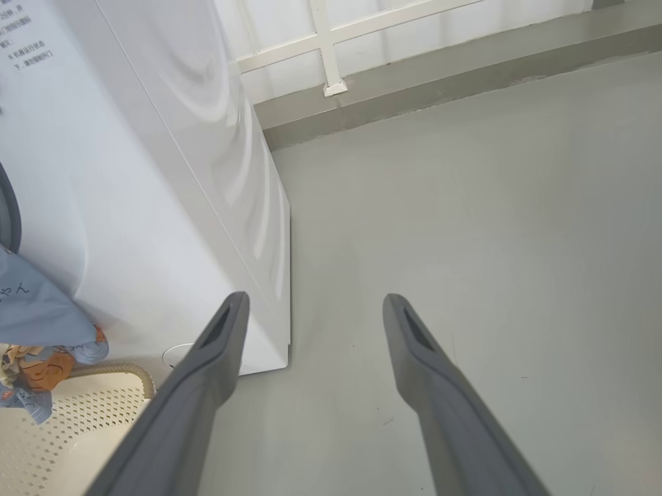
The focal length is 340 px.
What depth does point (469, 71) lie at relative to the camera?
0.852m

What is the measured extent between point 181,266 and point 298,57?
82.0cm

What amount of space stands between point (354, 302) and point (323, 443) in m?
0.198

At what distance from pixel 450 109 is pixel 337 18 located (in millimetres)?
375

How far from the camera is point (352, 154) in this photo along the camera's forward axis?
2.717 ft

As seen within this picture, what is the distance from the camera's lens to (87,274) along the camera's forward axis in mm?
302

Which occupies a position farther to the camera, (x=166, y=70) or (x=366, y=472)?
(x=366, y=472)

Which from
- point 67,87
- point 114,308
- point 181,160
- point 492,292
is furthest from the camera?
point 492,292

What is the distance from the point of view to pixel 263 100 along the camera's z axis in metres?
0.987

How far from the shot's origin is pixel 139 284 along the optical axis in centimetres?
31.6

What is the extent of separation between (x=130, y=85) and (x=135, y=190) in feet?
0.246

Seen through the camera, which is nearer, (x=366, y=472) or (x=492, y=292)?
(x=366, y=472)

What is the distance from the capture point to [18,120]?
214mm

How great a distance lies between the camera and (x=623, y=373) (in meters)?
0.363

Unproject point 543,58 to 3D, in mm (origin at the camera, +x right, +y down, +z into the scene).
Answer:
(519, -464, 841)

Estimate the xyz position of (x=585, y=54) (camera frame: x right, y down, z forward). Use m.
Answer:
(0.616, -0.468, 0.832)

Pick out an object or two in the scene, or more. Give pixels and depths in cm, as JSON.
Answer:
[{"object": "white railed wall", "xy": [332, 42], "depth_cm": 85.1}]

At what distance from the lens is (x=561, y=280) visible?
1.505ft
